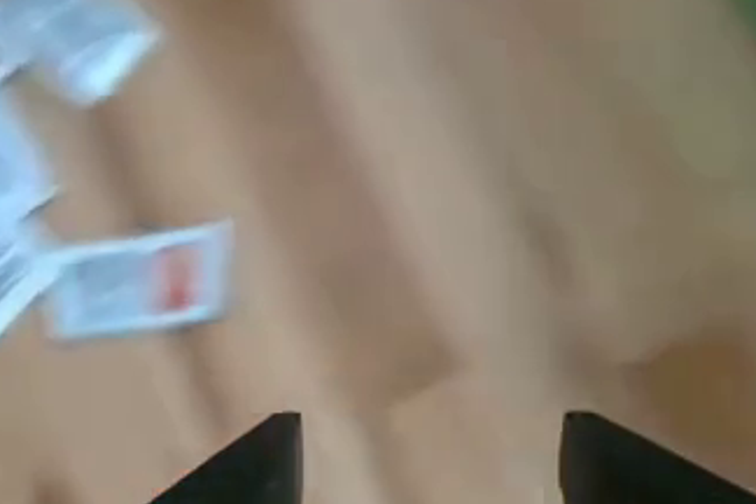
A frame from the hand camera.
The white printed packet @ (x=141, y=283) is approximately 0.032 m in width.
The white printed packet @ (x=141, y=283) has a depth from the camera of 0.257 m.
